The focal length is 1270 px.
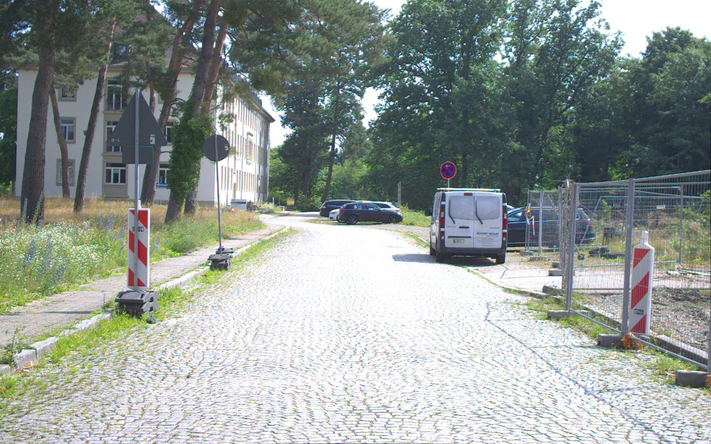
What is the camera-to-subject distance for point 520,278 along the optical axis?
89.9 feet

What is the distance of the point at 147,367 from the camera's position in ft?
37.9

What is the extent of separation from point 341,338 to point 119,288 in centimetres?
652

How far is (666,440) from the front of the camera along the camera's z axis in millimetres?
8380

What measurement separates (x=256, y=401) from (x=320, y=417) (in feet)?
3.05

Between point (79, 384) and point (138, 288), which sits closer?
point (79, 384)

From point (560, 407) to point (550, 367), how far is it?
2.58 metres

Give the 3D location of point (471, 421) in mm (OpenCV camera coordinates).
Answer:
(822, 1417, 8839)

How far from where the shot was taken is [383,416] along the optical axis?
8875 mm

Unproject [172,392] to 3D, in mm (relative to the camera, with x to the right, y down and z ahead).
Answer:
(-1471, 1418, 10346)

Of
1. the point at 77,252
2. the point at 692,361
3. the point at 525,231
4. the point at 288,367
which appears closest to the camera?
the point at 288,367

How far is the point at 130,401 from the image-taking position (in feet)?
31.2

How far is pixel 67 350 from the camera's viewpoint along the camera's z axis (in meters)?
12.8

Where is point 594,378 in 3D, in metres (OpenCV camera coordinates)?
(2.20, 1.46, 11.56)

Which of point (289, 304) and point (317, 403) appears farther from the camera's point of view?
point (289, 304)

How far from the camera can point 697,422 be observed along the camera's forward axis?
29.8 feet

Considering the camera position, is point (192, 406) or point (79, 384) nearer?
point (192, 406)

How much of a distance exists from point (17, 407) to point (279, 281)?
1446 centimetres

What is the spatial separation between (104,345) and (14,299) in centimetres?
361

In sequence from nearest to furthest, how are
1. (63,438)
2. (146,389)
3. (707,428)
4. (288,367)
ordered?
(63,438), (707,428), (146,389), (288,367)

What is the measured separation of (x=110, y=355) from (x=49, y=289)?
19.8 feet

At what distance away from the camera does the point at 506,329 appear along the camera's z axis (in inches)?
634

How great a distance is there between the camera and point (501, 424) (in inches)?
345
